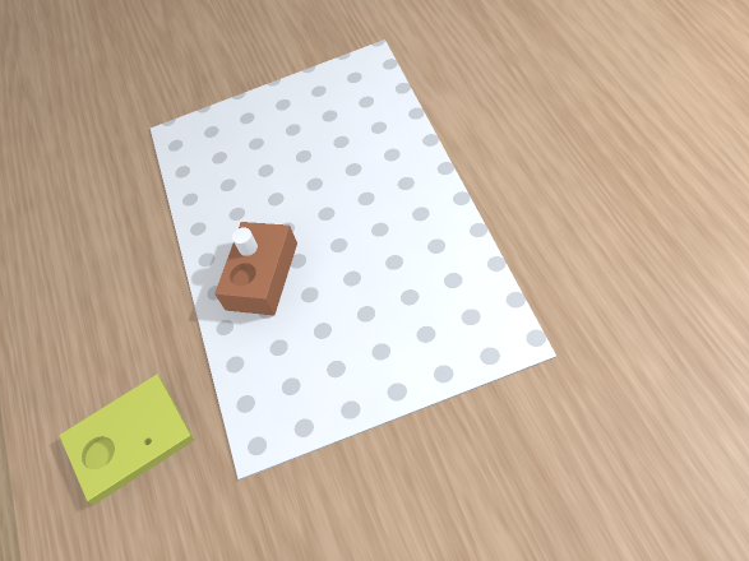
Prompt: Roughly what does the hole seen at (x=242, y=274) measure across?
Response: 2.5 cm

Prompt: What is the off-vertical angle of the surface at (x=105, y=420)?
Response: 90°

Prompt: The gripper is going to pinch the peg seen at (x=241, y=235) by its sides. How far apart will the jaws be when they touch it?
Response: 1.8 cm

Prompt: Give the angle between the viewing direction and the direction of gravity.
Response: 35°

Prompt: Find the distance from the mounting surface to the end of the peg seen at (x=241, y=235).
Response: 2.0 cm

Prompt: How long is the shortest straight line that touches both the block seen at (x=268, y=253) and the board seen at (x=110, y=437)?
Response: 8.5 cm

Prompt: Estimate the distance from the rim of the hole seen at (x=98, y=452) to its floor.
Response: 0.7 cm

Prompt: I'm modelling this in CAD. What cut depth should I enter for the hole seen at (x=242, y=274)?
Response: 0.8 cm

